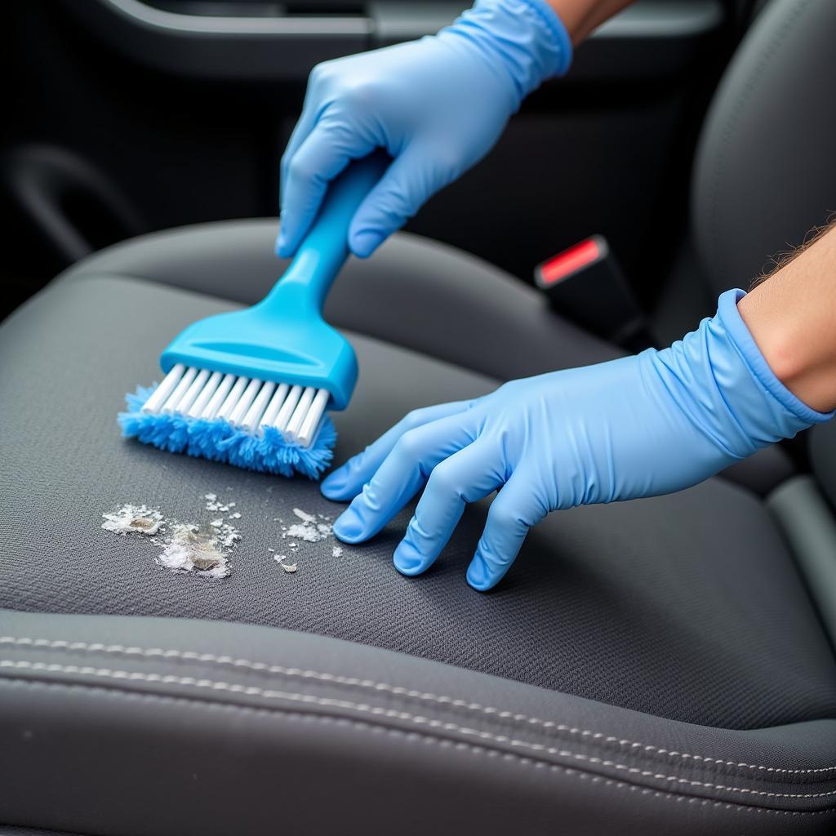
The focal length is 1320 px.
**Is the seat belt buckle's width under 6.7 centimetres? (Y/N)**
Y

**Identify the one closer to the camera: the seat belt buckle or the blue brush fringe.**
The blue brush fringe

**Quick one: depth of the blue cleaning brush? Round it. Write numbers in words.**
Fifty-eight centimetres

